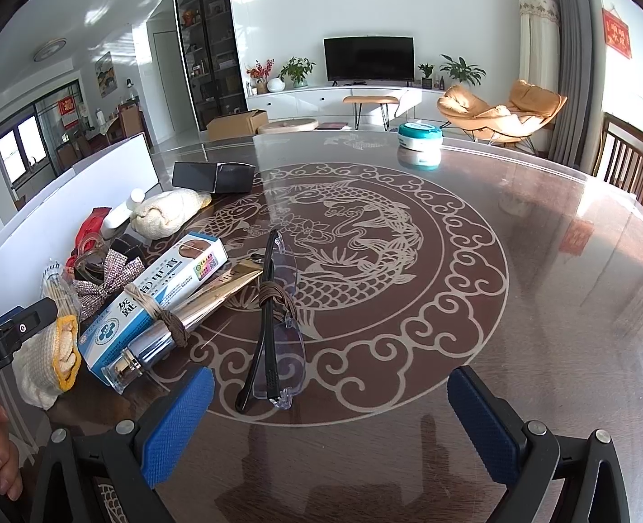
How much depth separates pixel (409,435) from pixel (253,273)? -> 8.8 centimeters.
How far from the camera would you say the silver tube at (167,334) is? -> 14.9 centimeters.
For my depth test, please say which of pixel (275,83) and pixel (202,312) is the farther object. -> Pixel (275,83).
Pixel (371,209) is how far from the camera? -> 26.5 centimeters.
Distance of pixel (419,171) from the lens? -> 33.3 centimeters.
